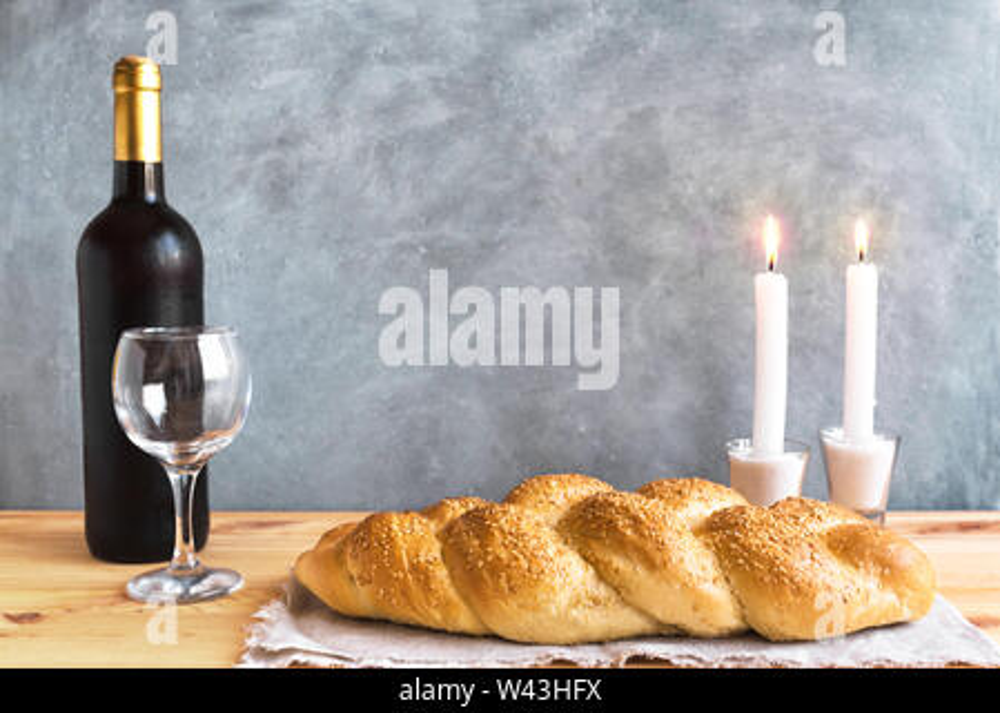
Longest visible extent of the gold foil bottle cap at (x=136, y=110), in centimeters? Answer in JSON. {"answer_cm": 5.9}
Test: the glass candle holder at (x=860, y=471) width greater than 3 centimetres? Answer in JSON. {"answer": true}
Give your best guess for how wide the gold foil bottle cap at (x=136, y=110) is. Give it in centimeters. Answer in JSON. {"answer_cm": 2.6}
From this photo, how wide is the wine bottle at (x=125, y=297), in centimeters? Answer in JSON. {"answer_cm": 7.1}
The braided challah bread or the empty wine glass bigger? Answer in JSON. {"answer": "braided challah bread"}
